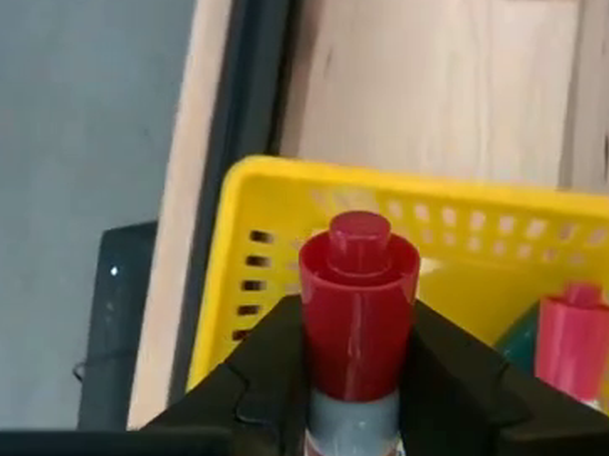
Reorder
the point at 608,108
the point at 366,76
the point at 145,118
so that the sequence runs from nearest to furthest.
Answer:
the point at 608,108, the point at 366,76, the point at 145,118

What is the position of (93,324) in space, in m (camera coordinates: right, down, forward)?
(-0.253, 0.115, 0.647)

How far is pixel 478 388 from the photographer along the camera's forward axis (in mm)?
68

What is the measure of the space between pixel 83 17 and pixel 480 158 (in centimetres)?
138.3

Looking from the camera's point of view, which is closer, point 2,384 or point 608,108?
point 608,108

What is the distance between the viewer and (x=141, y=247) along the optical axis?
24.39 inches

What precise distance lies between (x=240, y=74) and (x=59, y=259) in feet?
4.00

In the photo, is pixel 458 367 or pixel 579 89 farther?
pixel 579 89

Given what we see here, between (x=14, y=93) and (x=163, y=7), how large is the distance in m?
0.46

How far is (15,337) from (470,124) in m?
1.37

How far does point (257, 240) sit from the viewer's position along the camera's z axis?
0.15 m

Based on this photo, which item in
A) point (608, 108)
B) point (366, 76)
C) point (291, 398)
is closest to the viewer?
point (291, 398)

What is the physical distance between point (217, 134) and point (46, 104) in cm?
132.0

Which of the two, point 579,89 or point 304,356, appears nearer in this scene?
point 304,356

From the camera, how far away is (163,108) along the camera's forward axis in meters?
1.23

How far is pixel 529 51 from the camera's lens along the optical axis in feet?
0.58

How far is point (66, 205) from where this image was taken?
1281mm

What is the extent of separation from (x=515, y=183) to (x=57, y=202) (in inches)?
50.93

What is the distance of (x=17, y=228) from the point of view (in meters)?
1.32

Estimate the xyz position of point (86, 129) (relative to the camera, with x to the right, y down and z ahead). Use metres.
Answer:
(-0.518, -0.233, 1.285)

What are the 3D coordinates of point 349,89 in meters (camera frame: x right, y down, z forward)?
(0.016, -0.050, 0.196)

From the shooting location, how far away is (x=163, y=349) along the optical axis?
19.8cm

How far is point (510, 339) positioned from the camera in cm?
15.4
